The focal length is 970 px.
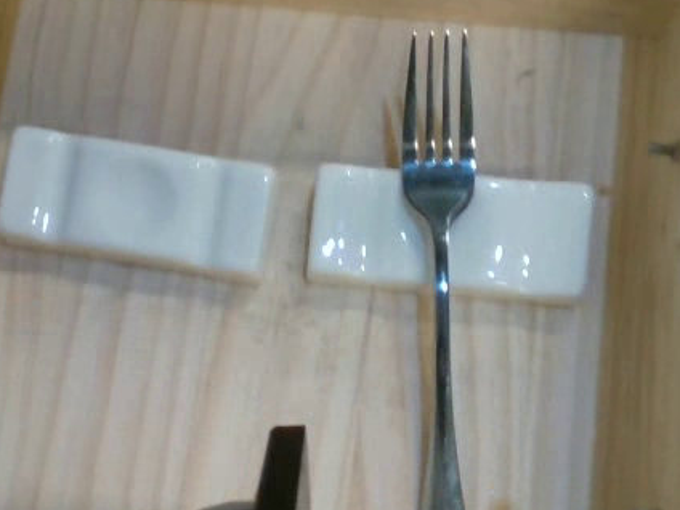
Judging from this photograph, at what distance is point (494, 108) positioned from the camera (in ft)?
1.272

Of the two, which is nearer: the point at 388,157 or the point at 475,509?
the point at 475,509

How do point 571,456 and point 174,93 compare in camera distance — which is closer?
point 571,456

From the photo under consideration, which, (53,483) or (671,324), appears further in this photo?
(53,483)

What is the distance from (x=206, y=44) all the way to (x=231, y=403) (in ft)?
0.488

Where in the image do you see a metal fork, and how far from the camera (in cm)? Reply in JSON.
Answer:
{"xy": [440, 319], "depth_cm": 35.4}

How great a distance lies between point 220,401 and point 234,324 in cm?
3.0

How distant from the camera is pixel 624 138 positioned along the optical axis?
382 millimetres

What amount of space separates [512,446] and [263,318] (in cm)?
10.5

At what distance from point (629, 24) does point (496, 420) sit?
16.3 centimetres

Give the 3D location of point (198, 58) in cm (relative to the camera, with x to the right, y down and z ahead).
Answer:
(-5.8, -8.1, 40.2)

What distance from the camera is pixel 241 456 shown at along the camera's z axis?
361mm

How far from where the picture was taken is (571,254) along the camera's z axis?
35.5 cm

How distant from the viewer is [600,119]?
384mm

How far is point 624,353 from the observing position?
35.2 cm

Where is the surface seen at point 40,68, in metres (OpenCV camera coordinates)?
(-0.123, -0.077, 0.405)

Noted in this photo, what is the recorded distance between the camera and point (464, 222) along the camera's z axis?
0.358 m

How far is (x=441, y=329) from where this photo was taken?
0.354 meters
